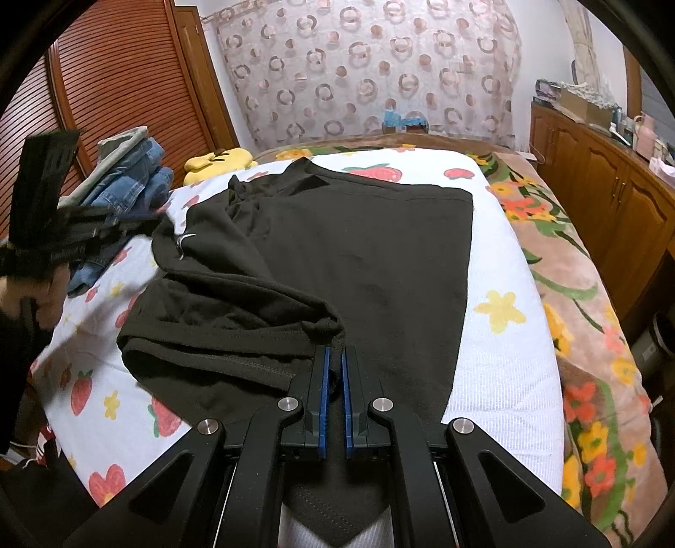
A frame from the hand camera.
The camera is separated from the surface at (448, 251) by 18.8 centimetres.
The real-world distance between the surface at (182, 400) and the surface at (448, 251) is approximately 21.6 centimetres.
The surface at (433, 362) has a depth from the camera of 13.4 centimetres.
The z-distance from the camera to the surface at (182, 400) is 13.2 centimetres.
